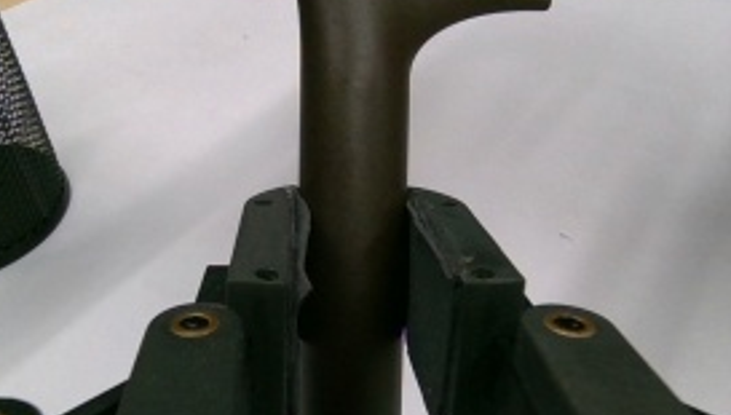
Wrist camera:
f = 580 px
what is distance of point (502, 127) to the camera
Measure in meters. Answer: 0.292 m
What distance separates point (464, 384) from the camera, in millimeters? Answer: 80 mm
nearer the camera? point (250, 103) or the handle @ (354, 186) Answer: the handle @ (354, 186)
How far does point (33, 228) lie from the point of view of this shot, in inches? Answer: 8.6 in
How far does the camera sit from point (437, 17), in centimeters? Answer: 10.2 cm
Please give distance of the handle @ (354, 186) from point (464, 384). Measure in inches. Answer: 1.4 in
